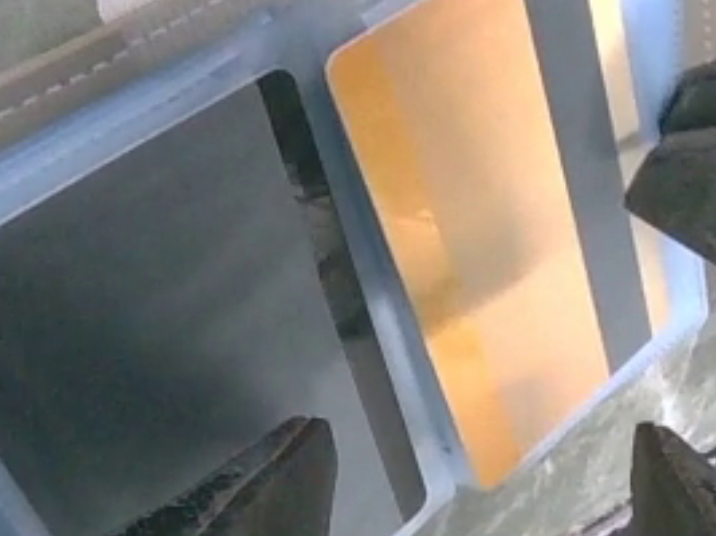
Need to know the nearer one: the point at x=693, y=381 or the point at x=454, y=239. the point at x=454, y=239
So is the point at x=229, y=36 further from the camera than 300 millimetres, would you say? no
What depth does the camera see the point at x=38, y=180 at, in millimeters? about 129 millimetres
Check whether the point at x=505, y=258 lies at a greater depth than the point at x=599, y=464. no
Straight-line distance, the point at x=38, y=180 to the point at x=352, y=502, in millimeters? about 78 millimetres
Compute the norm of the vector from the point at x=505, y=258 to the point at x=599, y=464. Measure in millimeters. about 77 millimetres
